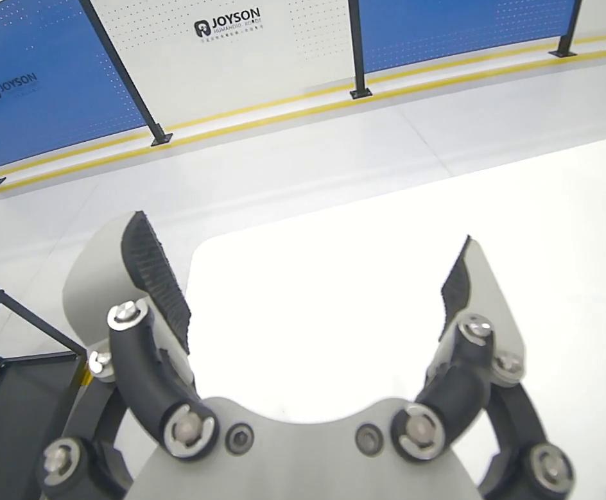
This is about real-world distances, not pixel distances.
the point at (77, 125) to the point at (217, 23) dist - 1.19 metres
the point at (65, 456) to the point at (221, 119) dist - 2.27 metres
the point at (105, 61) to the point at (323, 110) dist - 1.36 metres
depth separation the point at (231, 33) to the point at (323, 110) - 0.28 metres
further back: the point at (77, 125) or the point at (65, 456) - The point at (77, 125)
